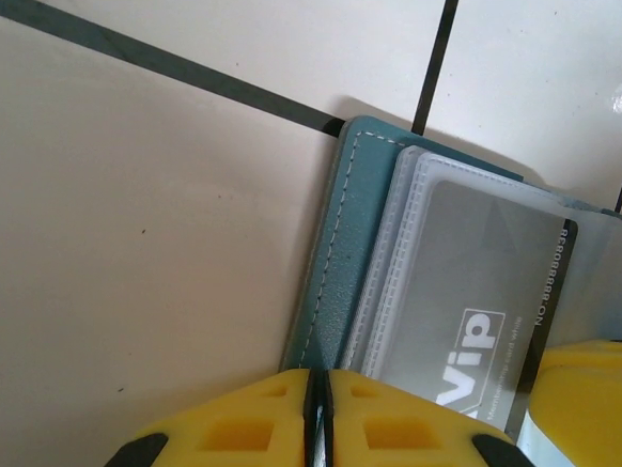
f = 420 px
Which is closer to where the photo was taken from, the spot at pixel (x=499, y=419) or the spot at pixel (x=363, y=13)? -> The spot at pixel (x=363, y=13) is nearer the lens.
How far away does the spot at pixel (x=440, y=11) sit from the point where this was shot? -> Somewhere near 10 centimeters.
What's the z-distance of the spot at pixel (x=167, y=152) from the camera? -> The camera is 7 centimeters from the spot at pixel (x=167, y=152).
Which is at a greater distance from the camera, the spot at pixel (x=30, y=310) or the spot at pixel (x=606, y=159)? -> That's the spot at pixel (x=606, y=159).
